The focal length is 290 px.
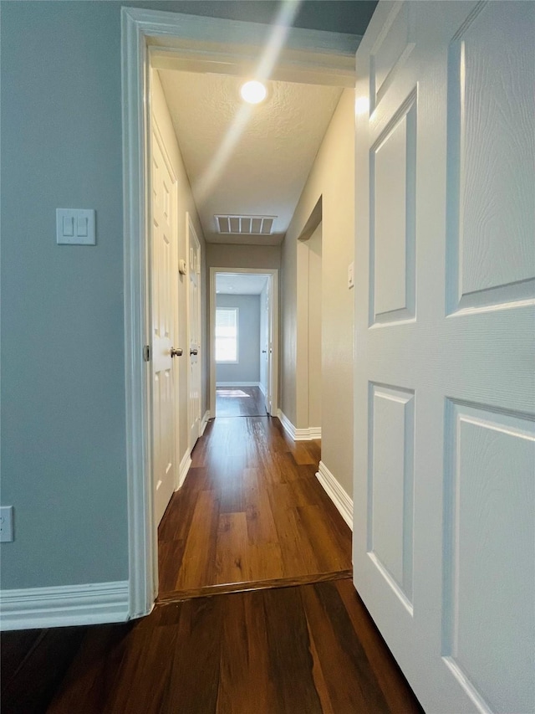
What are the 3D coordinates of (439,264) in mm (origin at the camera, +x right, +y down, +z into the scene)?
(377, -203, 629)

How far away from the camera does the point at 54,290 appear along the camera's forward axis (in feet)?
3.05

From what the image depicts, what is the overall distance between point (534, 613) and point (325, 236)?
189cm

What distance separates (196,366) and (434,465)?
2.43 meters

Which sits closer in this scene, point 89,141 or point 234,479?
point 89,141

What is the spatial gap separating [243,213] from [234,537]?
285 cm

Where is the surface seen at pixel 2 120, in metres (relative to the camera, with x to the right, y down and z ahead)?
(-0.82, -0.73, 0.89)

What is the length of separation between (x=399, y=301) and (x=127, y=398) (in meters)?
0.89

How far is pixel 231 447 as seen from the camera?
2.69m

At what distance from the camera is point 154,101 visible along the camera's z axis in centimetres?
135

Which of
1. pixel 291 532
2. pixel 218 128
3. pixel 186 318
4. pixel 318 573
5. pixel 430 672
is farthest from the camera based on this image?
pixel 186 318

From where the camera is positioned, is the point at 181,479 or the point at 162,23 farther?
the point at 181,479

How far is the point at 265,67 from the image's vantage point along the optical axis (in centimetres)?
102

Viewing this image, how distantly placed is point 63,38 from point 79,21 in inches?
3.0

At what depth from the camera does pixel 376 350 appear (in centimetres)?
90

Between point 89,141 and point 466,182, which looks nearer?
point 466,182

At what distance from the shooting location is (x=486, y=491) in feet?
1.74

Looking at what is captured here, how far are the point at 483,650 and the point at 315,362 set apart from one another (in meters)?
2.37

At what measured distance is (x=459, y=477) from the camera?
587mm

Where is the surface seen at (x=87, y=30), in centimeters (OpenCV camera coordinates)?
(-57, -104, 91)

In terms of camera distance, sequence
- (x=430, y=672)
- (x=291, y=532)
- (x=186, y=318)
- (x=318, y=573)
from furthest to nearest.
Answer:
(x=186, y=318)
(x=291, y=532)
(x=318, y=573)
(x=430, y=672)

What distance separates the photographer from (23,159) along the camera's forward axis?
91 cm

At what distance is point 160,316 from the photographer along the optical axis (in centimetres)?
148
